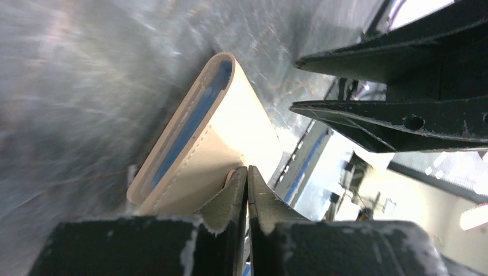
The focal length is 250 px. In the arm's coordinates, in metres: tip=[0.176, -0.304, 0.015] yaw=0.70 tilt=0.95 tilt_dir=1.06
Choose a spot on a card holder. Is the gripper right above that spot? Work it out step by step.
Card holder: at (217, 138)
Going straight down, the gripper lands at: (225, 160)
Gap right in the image ~ -0.018 m
Gap up in the image ~ 0.032 m
Image right, in the arm's axes = (cos(yaw), sin(yaw)) = (cos(0.70), sin(0.70)) = (0.765, 0.644)
Image up, in the arm's axes = (-sin(yaw), cos(yaw)) = (-0.644, 0.765)
Move = gap right * image right + gap up * image up = -0.018 * (0.765, 0.644) + 0.032 * (-0.644, 0.765) = (-0.034, 0.013) m
Target = tip + move = (0.176, -0.304) + (-0.034, 0.013) = (0.142, -0.291) m
Length of the move = sqrt((-0.034)**2 + 0.013**2) = 0.036 m
Lined up (within 0.02 m)? 0.036 >= 0.02, so no
